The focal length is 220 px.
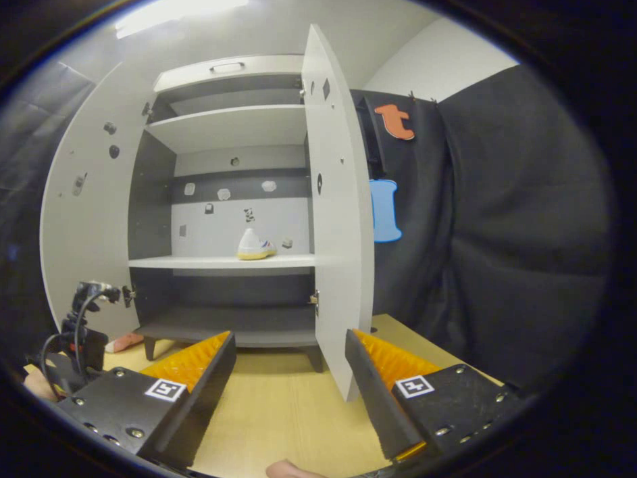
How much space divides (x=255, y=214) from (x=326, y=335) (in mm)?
523

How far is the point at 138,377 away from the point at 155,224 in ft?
2.17

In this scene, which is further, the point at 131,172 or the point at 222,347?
the point at 131,172

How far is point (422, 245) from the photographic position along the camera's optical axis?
2.995 ft

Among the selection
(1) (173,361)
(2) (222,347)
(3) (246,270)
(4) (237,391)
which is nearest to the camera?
(1) (173,361)

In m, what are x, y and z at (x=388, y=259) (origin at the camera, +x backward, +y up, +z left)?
(-0.903, -0.097, -0.303)

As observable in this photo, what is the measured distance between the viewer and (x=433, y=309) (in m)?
0.98

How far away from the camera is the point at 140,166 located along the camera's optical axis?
41.9 centimetres

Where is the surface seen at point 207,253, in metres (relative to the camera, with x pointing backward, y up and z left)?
(-0.675, -0.057, 0.382)

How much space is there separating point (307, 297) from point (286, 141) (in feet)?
2.03

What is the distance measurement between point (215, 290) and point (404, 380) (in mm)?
676

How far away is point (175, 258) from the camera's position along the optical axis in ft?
1.58

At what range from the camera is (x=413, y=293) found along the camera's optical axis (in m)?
0.94

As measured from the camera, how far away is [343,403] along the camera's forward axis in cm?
31.4

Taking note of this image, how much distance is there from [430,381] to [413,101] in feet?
4.61

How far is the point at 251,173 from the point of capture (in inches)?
27.81

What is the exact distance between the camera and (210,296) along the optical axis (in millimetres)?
619

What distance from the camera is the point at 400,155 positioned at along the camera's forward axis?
90.4 cm

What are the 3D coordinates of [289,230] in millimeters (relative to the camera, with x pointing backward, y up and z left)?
(-727, 31, 98)

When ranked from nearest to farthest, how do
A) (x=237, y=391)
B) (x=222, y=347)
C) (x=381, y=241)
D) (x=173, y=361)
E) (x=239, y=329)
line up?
(x=173, y=361), (x=222, y=347), (x=237, y=391), (x=239, y=329), (x=381, y=241)

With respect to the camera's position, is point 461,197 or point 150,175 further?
point 461,197

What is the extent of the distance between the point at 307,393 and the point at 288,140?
846mm

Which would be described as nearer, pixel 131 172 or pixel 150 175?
pixel 131 172
